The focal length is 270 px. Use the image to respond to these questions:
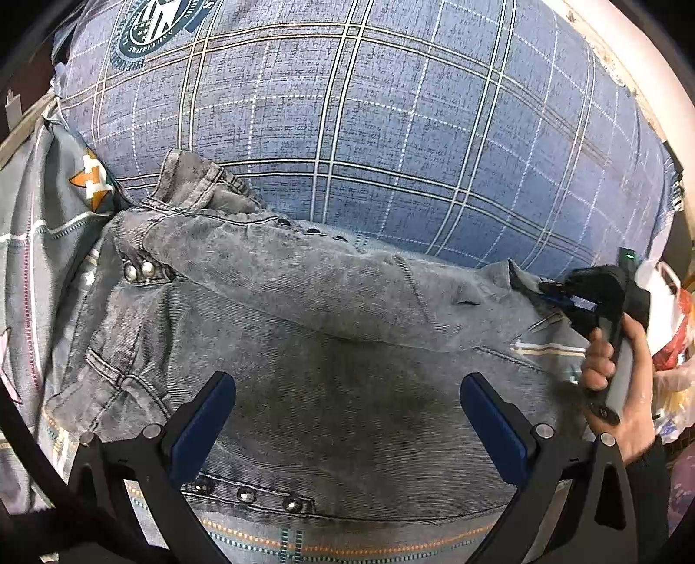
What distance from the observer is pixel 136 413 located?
0.13 metres

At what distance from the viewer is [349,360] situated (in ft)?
0.71

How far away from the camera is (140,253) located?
18.7cm

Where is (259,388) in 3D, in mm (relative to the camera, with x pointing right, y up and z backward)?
(-64, -68, -182)

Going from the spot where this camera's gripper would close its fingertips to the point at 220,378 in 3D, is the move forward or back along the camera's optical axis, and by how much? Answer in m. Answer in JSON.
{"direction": "back", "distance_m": 0.032}

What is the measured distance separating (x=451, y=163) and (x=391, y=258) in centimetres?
14.5

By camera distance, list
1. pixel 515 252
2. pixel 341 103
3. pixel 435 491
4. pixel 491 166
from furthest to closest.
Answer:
pixel 515 252
pixel 491 166
pixel 341 103
pixel 435 491

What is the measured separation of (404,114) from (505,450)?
0.932 ft

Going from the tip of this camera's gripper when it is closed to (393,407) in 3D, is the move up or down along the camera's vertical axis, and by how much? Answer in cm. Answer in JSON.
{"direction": "down", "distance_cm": 5.6}

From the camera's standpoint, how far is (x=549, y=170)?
244 millimetres

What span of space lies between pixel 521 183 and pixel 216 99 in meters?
0.37

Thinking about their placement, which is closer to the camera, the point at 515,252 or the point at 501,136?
the point at 501,136

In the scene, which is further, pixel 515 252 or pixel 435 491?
pixel 515 252

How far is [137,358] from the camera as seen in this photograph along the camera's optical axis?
0.520 ft

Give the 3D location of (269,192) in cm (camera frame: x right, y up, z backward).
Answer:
(-8.8, 12.0, -28.0)

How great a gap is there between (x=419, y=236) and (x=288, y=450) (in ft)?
0.92

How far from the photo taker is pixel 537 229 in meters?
0.30

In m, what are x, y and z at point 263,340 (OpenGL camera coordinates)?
(-0.065, -0.034, -0.201)

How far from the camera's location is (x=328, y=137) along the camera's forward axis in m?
0.24

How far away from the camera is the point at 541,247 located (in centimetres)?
31.9

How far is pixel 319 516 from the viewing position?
0.464 ft

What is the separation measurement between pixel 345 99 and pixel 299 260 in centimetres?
17.3

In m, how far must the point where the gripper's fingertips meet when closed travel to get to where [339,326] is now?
0.09

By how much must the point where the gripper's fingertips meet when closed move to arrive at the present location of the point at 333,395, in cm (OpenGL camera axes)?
(-1.0, -4.1, -6.7)

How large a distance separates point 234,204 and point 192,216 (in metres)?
0.06

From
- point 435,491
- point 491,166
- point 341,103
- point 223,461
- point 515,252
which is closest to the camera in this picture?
point 223,461

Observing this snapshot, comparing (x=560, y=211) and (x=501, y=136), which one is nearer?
(x=501, y=136)
